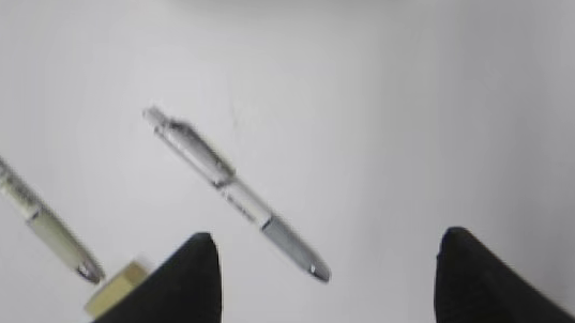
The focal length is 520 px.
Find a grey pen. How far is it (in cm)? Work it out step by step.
Pixel: (181, 137)
Edge pixels: (150, 108), (329, 276)
Span in the image = √((329 - 150)² + (276 - 108)²) = 245 px
Physical span ≈ 14.4 cm
Distance from the camera = focal length · physical span / span in the image = 520 · 14.4 / 245 = 30.6 cm
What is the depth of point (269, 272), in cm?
32.1
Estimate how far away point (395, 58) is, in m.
0.292
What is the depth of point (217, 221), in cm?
31.1
